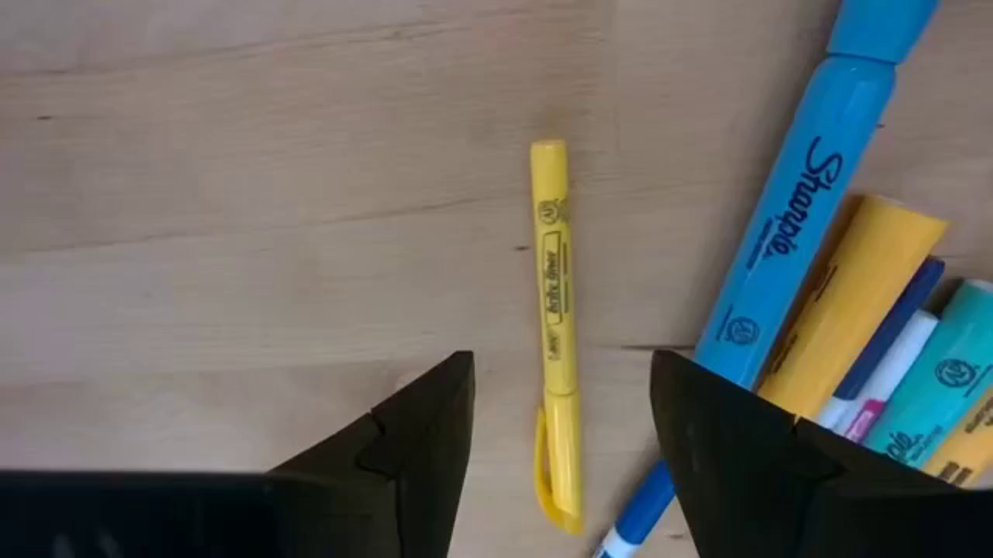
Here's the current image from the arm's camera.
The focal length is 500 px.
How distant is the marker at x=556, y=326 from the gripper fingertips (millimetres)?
36
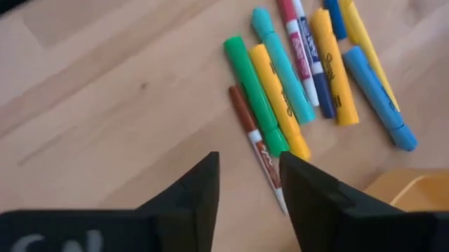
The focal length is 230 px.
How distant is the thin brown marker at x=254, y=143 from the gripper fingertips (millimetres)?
109
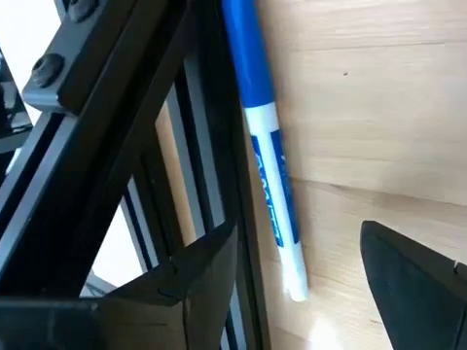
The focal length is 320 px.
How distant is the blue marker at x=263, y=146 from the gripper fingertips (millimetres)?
32
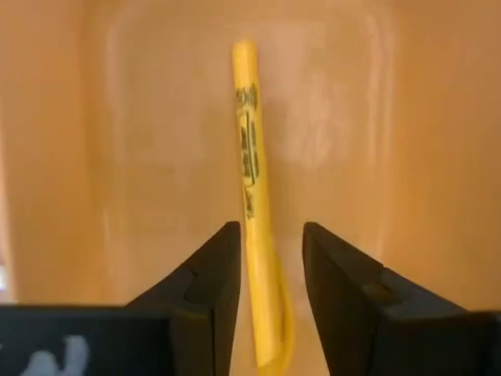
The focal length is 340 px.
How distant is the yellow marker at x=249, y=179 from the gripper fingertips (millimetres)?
28
